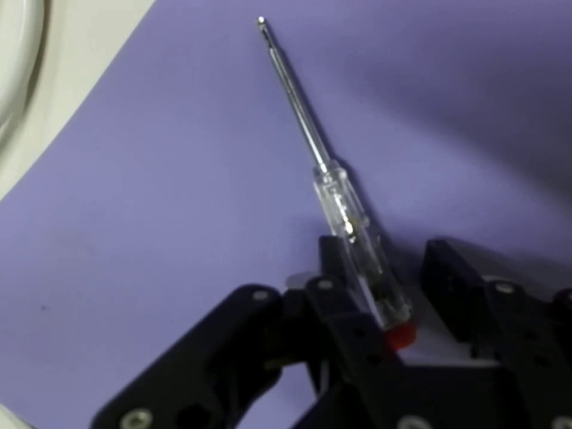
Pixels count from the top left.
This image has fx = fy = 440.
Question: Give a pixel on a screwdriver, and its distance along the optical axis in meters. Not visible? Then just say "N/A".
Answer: (341, 202), 0.166 meters

